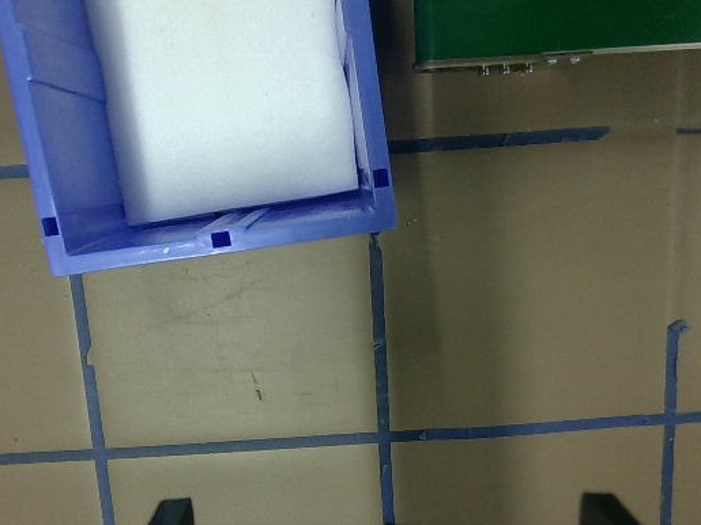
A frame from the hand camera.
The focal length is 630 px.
Question: As seen in the photo, which lies farther from the camera: pixel (560, 437) or pixel (275, 30)? Tell me briefly.
Answer: Pixel (560, 437), it's more distant.

Question: Could you estimate how far pixel (300, 420) is from the camera? Tell me briefly.
Answer: Around 21.3 inches.

Question: Quick one: pixel (395, 522) or pixel (169, 185), which is farther out from the camera? Tell me briefly.
Answer: I'd go with pixel (395, 522).

Question: From where this photo was taken, how far away is pixel (275, 40)? Tell me briefly.
Answer: The depth is 17.8 inches.

Question: Estimate the camera's range to pixel (621, 144). Tell me briefly.
Answer: It's roughly 19.9 inches from the lens.

Question: I'm wondering how far pixel (169, 185) is from pixel (395, 522). Tell me briefly.
Answer: I get 13.8 inches.

